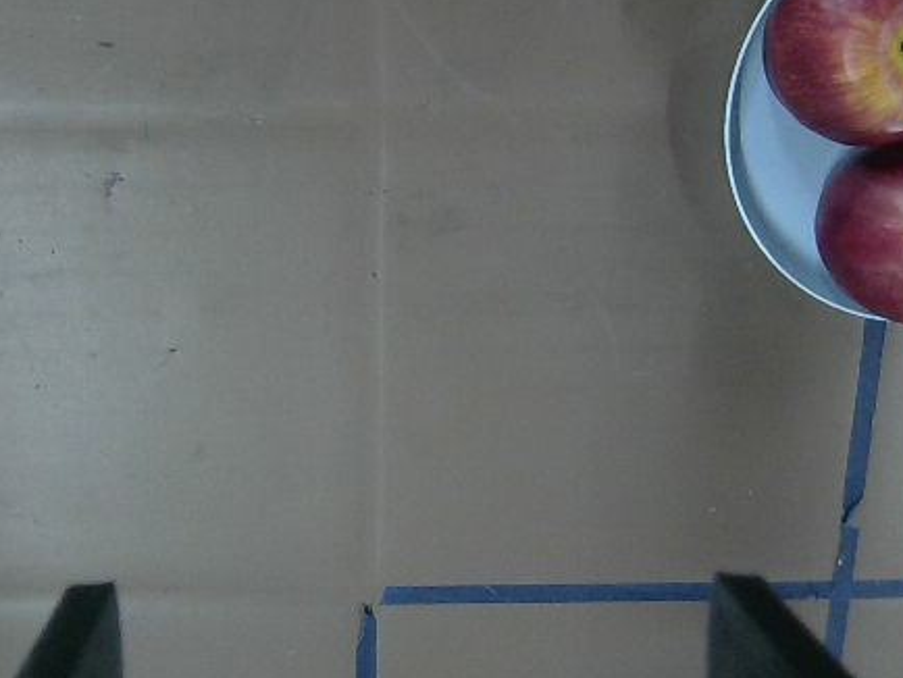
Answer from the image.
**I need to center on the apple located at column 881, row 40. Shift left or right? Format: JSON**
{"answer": "right"}

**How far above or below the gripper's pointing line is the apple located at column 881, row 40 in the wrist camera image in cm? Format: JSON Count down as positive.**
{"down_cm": -11.7}

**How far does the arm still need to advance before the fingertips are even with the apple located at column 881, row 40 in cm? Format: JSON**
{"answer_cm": 20.8}

